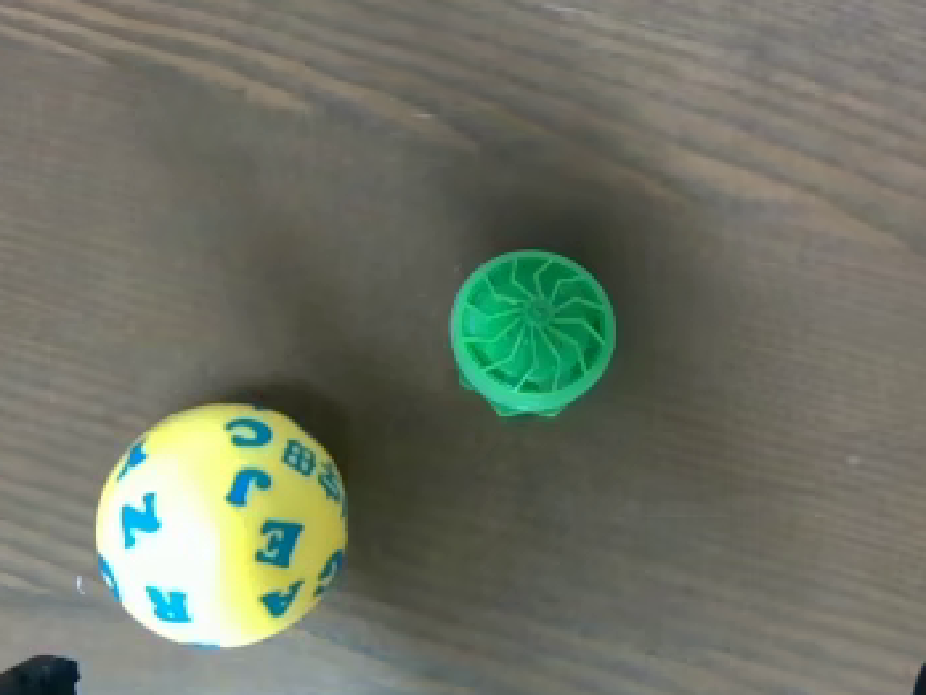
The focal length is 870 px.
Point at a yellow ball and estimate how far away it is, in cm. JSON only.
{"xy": [224, 492], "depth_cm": 21.0}
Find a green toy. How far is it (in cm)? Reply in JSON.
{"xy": [531, 309], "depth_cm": 26.7}
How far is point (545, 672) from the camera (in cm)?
26.7
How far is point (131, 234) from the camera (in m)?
0.292
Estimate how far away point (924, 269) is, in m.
0.314
